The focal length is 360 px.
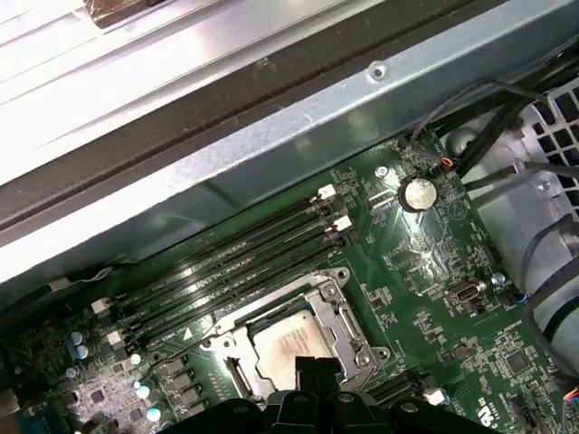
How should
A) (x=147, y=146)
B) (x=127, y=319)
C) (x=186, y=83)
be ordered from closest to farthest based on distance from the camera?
1. (x=147, y=146)
2. (x=127, y=319)
3. (x=186, y=83)

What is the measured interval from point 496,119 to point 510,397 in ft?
0.59

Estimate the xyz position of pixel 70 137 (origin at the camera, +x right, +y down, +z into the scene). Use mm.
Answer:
(-156, -60, 252)

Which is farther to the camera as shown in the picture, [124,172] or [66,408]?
[66,408]

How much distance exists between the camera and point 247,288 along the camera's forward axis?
222mm

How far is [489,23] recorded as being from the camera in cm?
8.1

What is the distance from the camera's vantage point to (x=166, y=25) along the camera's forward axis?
10.00 inches

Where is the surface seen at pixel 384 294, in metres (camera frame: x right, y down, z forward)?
(0.060, 0.046, 0.225)

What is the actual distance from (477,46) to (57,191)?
9.8 centimetres

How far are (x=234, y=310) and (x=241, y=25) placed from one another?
199 millimetres

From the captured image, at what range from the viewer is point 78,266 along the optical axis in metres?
0.17

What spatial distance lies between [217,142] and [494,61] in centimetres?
15.3

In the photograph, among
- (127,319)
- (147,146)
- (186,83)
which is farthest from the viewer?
(186,83)

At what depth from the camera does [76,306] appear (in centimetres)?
22.1

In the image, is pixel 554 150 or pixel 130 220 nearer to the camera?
pixel 130 220

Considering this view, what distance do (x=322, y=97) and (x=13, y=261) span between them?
0.08 m

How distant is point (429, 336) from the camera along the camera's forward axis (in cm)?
22.3

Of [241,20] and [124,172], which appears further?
[241,20]

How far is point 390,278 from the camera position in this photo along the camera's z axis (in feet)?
0.74

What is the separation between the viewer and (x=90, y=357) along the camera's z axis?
0.720 ft

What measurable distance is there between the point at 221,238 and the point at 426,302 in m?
0.14

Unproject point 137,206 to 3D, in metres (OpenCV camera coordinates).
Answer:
(-0.033, -0.003, 0.077)

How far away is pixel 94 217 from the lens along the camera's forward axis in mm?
76
